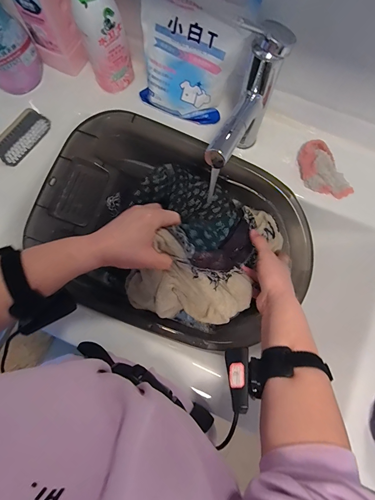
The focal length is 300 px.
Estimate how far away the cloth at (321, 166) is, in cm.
51.2
